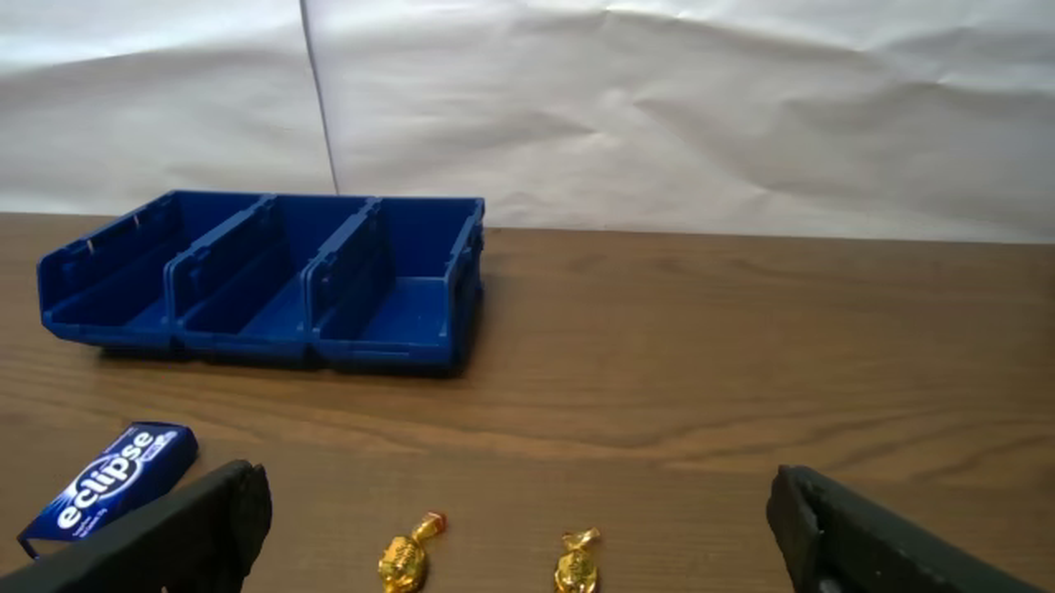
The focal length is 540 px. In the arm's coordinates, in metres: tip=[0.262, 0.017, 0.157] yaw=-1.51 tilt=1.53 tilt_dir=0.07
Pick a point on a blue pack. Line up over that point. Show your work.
Blue pack: at (106, 483)
Spot straight below the gripper: below the picture
Offset right in the picture: about -0.217 m
Offset up in the picture: about 0.110 m
Picture right, in the arm's axes = (cos(yaw), sin(yaw)) = (cos(-1.51), sin(-1.51)) = (0.061, -0.998)
Picture up, in the arm's axes = (-sin(yaw), cos(yaw)) = (0.998, 0.061)
Move = offset right * picture right + offset up * picture up = -0.217 * (0.061, -0.998) + 0.110 * (0.998, 0.061) = (0.097, 0.223) m
Target = tip + move = (0.262, 0.017) + (0.097, 0.223) = (0.359, 0.240) m
Length of the move = sqrt(0.097^2 + 0.223^2) = 0.243 m
Lined up already (within 0.02 m)? 0.243 >= 0.02, so no
